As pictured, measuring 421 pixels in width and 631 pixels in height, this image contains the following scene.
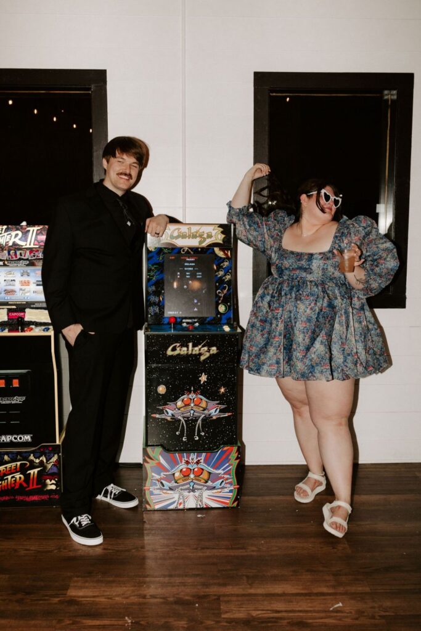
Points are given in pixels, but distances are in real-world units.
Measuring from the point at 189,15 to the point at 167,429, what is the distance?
234cm

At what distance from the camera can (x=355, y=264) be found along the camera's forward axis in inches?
96.5

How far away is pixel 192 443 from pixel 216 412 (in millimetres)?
204

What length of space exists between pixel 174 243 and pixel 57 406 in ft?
3.39

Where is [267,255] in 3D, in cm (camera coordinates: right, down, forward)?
(30, -32, 279)

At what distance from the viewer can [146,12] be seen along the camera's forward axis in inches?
120

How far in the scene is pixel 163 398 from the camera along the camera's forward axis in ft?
8.78

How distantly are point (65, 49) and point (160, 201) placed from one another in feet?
3.33

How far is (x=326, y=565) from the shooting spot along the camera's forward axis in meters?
2.27

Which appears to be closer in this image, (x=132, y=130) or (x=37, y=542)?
(x=37, y=542)

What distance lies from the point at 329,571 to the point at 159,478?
3.06 ft

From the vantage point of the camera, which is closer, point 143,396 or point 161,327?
point 161,327

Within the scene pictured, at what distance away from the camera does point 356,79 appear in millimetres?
3156

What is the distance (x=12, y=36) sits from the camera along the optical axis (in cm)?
304

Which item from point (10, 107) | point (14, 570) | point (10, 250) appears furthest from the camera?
point (10, 107)

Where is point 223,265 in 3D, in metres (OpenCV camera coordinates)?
(0.07, -0.26, 2.79)

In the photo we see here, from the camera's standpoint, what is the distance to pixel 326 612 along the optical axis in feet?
6.52

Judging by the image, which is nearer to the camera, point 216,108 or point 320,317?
point 320,317

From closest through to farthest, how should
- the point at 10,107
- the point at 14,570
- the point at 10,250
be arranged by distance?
the point at 14,570
the point at 10,250
the point at 10,107

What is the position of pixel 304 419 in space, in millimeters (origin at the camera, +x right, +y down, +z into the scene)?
(501, 559, 2838)

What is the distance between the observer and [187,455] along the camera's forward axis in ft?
8.82

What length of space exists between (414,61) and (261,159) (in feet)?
3.58

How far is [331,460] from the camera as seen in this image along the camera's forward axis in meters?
2.56
